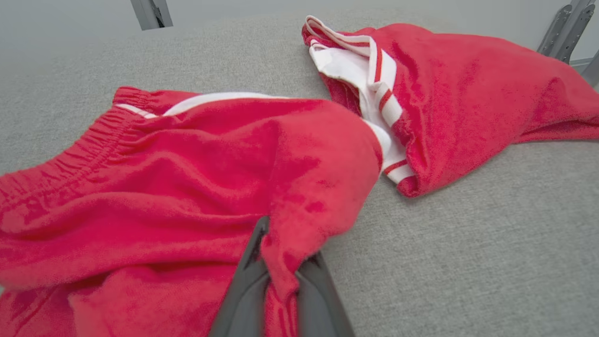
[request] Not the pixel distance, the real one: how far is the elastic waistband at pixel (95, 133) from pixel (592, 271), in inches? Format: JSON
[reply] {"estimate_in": 9.2}
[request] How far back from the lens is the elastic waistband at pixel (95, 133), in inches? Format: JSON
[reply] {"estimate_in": 4.8}
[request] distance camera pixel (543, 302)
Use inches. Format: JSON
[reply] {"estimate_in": 5.0}
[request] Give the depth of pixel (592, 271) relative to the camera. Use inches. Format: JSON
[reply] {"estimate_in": 5.4}
